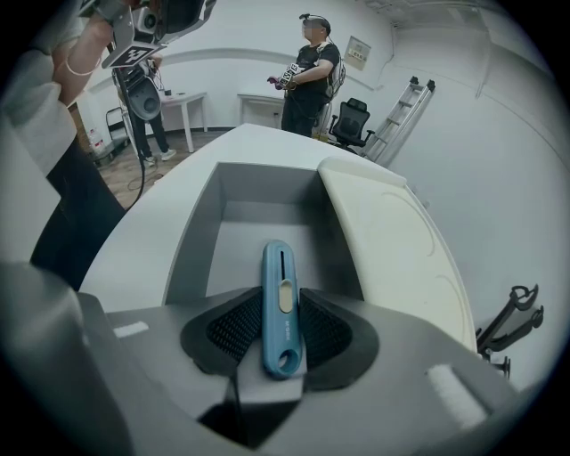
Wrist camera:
(1) Depth to the office chair, please. Report lengths in m.
Solution: 1.60 m
(2) What distance is the surface at [225, 111] from the camera at (m)?
Solution: 1.68 m
(3) How far from the camera would you say the surface at [211, 138] is (m)?
Solution: 1.71 m
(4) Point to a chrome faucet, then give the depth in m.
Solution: I can't tell, because I don't see any chrome faucet.
